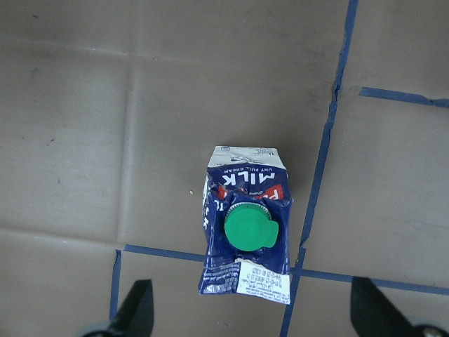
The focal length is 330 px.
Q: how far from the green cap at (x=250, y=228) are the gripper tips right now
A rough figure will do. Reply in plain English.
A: The green cap at (x=250, y=228) lies roughly 2 in from the fingertips.
